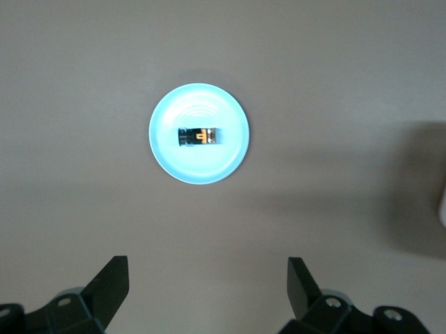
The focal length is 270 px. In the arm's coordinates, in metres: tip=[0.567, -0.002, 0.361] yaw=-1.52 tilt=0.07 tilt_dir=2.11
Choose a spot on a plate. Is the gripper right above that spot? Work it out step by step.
Plate: at (166, 156)
Going straight down, the gripper lands at: (231, 179)
Error right in the picture ≈ -0.125 m
Error up in the picture ≈ 0.047 m
Picture right, in the arm's axes = (cos(yaw), sin(yaw)) = (cos(-1.52), sin(-1.52)) = (0.051, -0.999)
Picture up, in the arm's axes = (-sin(yaw), cos(yaw)) = (0.999, 0.051)
Move = error right × picture right + error up × picture up = -0.125 × (0.051, -0.999) + 0.047 × (0.999, 0.051) = (0.041, 0.127) m
Target = tip + move = (0.567, -0.002) + (0.041, 0.127) = (0.608, 0.125) m
Length of the move = √(0.041² + 0.127²) = 0.133 m
Lined up (within 0.02 m)? 0.133 ≥ 0.02, so no
